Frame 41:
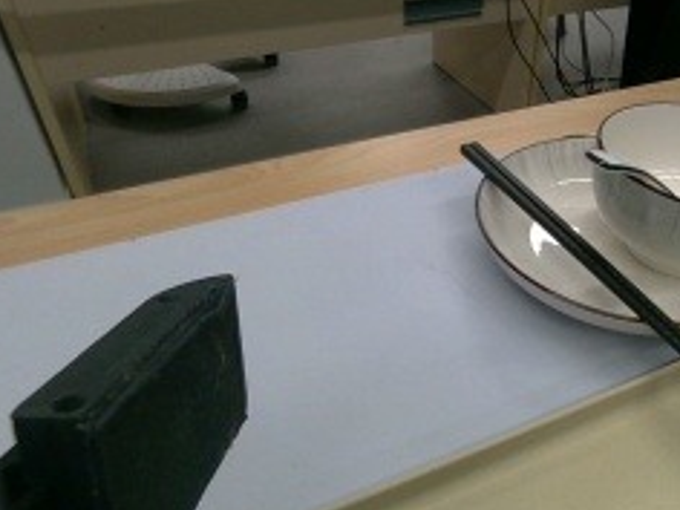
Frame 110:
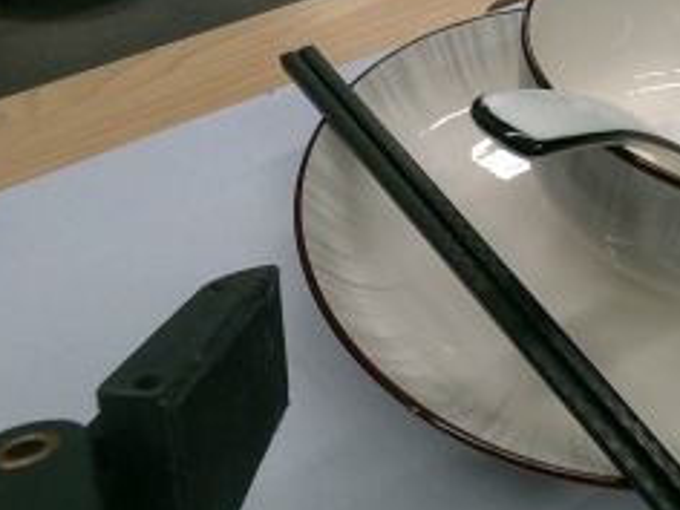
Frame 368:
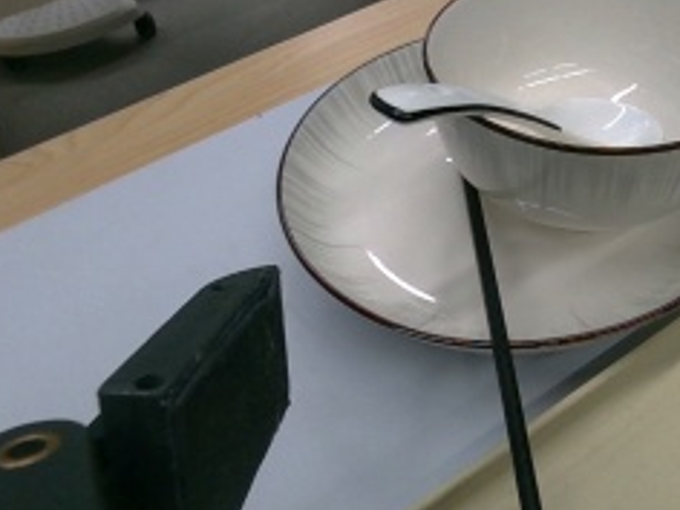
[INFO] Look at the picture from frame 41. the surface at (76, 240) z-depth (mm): 430
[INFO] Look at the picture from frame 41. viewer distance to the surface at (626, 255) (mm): 337
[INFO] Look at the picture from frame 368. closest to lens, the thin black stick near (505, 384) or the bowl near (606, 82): thin black stick
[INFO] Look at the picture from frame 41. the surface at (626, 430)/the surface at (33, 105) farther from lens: surface at (33, 105)
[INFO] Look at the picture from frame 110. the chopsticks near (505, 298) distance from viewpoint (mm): 141
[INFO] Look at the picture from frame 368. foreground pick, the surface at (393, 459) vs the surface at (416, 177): surface at (393, 459)
